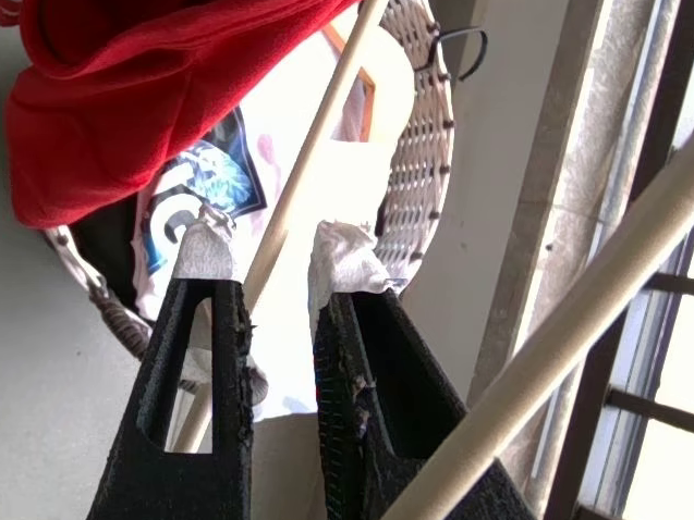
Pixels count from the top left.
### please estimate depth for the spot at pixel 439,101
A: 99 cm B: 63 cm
B: 63 cm

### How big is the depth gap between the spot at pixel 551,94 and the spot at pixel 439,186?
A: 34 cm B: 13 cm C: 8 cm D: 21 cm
D: 21 cm

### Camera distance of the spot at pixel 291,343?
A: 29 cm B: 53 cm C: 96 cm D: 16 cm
B: 53 cm

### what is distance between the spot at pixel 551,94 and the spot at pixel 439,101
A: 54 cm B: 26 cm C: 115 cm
B: 26 cm

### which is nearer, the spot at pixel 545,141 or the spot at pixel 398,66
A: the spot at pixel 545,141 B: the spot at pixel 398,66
B: the spot at pixel 398,66

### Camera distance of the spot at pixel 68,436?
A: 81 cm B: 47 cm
A: 81 cm

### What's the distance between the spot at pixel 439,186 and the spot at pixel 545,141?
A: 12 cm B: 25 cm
B: 25 cm

